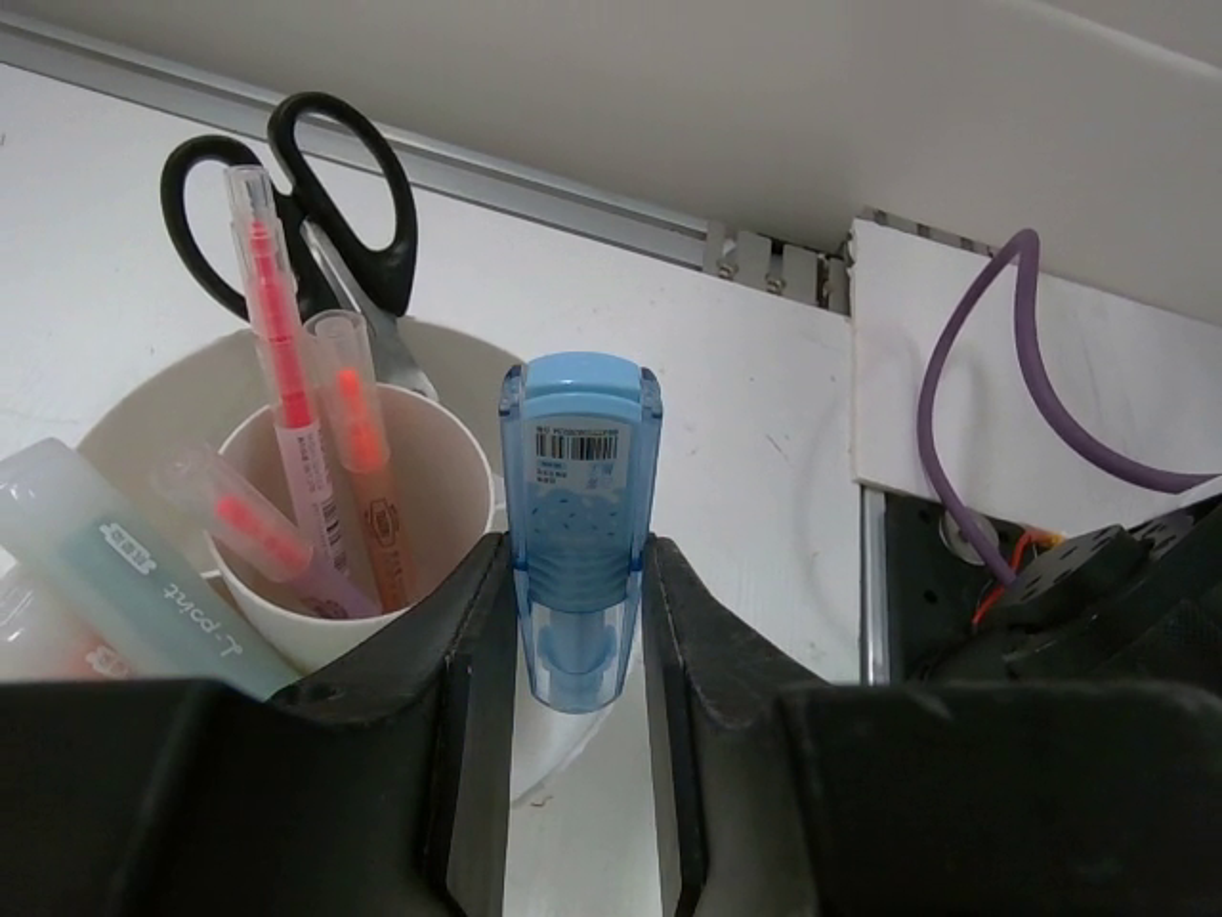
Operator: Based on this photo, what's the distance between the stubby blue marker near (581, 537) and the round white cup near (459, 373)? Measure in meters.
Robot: roughly 0.119 meters
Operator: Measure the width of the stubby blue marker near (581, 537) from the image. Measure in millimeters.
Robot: roughly 24 millimeters
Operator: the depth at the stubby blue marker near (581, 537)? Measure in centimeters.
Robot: roughly 12.9 centimeters
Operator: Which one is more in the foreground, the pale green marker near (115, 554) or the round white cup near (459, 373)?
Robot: the pale green marker
